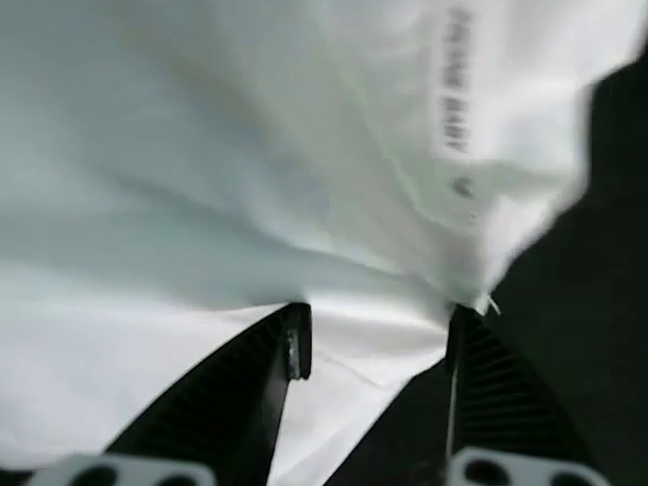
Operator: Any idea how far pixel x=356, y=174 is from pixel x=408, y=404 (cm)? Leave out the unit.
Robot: 8.0
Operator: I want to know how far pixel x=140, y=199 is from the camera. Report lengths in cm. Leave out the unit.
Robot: 13.6
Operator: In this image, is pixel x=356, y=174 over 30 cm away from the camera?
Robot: no
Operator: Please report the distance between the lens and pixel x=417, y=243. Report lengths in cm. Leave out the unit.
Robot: 14.0
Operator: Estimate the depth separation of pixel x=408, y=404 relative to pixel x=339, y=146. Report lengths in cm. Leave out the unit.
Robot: 3.4
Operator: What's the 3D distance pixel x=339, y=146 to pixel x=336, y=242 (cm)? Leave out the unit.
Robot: 2.8
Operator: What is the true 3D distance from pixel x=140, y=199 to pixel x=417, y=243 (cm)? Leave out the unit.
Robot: 7.8
